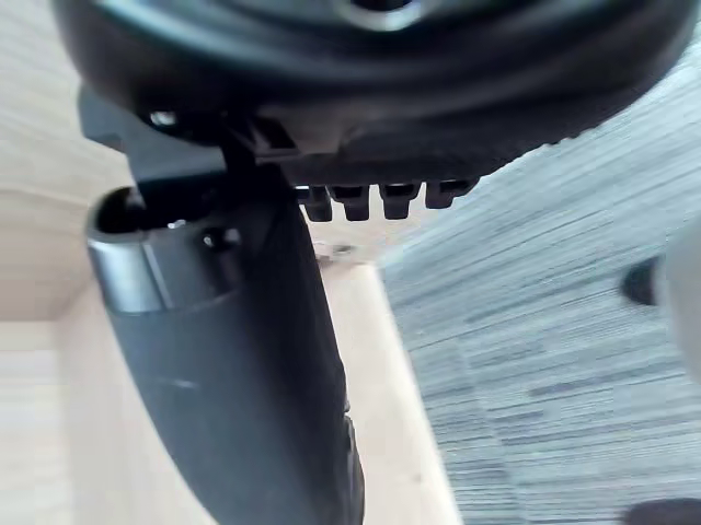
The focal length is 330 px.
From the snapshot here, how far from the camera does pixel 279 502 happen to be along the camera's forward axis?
73 millimetres

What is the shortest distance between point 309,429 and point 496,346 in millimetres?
575

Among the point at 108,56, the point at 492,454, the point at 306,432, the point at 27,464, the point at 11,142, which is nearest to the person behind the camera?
the point at 108,56

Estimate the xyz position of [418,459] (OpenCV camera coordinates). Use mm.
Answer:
(106, 338, 576)

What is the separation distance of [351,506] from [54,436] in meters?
0.561

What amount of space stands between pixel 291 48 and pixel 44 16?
0.218 metres

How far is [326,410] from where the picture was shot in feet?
0.244

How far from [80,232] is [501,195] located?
1.962 ft

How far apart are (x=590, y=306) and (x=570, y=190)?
0.188 metres

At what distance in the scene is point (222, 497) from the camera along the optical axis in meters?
0.070

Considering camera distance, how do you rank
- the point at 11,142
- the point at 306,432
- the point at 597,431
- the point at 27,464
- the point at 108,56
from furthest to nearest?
1. the point at 597,431
2. the point at 27,464
3. the point at 11,142
4. the point at 306,432
5. the point at 108,56

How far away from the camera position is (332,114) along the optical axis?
0.165ft

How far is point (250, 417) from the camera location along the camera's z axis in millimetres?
62

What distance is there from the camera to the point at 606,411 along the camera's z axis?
48.8 centimetres

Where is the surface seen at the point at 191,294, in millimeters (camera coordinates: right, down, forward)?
(-26, 4, 50)

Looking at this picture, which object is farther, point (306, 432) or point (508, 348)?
point (508, 348)

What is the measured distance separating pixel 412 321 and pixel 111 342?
1.599 ft

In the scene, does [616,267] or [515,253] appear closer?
[616,267]

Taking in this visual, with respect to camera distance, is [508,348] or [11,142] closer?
[11,142]

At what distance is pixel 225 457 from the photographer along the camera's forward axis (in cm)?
6.5

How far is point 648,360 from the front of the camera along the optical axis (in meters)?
0.466

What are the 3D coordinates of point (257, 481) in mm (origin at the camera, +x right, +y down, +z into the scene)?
(-21, 45, 69)

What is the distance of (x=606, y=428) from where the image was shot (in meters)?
0.486
